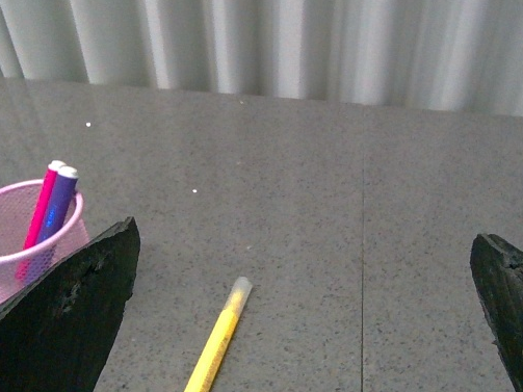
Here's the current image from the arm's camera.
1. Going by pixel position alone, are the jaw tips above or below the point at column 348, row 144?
Below.
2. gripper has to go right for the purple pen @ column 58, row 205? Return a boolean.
False
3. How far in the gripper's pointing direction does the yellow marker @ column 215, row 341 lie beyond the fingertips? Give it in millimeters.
117 millimeters.
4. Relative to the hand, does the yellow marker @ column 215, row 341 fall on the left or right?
Left.
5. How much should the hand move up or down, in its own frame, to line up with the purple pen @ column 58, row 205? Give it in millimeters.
Down by 116 millimeters.
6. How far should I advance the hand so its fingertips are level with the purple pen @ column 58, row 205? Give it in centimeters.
16 centimeters.
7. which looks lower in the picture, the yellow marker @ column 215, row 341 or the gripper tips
The yellow marker @ column 215, row 341.
